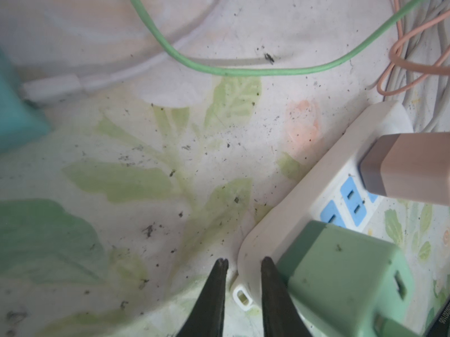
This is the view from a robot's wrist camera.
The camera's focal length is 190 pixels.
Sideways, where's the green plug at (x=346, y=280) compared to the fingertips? For the green plug at (x=346, y=280): 0.041 metres to the right.
